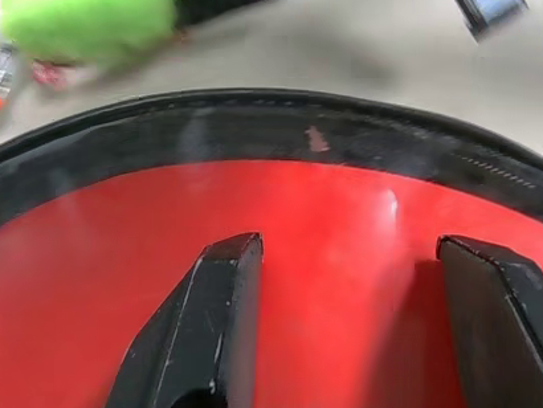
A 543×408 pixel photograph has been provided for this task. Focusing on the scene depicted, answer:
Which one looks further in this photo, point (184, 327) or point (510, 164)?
point (510, 164)

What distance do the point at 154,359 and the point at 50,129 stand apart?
9.3 centimetres

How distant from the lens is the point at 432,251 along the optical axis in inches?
4.49

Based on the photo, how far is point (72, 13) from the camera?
154 millimetres

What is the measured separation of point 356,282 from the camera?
0.361ft

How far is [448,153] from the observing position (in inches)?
4.92

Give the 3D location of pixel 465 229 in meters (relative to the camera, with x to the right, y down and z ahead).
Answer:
(0.044, 0.006, 0.116)

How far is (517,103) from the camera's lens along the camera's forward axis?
0.482 feet

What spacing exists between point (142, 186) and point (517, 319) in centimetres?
9.6

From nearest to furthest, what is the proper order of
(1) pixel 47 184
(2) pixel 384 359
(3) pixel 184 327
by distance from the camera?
(3) pixel 184 327, (2) pixel 384 359, (1) pixel 47 184

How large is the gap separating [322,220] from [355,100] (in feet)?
0.123

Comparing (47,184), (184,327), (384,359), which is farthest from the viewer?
(47,184)

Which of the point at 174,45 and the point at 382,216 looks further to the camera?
the point at 174,45

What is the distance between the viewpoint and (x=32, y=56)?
6.45 inches

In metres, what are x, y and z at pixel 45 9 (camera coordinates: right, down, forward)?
(-0.064, -0.055, 0.154)

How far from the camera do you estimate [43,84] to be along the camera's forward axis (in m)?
0.168

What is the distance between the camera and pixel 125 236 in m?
0.129

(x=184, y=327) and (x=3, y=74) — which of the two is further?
(x=3, y=74)

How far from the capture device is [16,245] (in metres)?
0.130

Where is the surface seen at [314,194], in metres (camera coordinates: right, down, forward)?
(0.010, -0.002, 0.125)

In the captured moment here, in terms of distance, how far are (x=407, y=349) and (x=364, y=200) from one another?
0.121 feet
